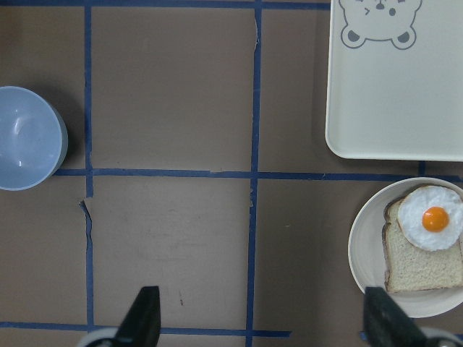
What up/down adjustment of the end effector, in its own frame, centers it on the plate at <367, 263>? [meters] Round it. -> Down 0.11 m
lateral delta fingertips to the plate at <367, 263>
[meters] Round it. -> Right 0.18 m
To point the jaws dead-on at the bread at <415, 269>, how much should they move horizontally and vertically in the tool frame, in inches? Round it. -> Right 9 in, down 4 in
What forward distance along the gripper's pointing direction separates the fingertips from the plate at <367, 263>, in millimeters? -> 316 mm
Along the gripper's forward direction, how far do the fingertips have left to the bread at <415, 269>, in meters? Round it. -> 0.30 m
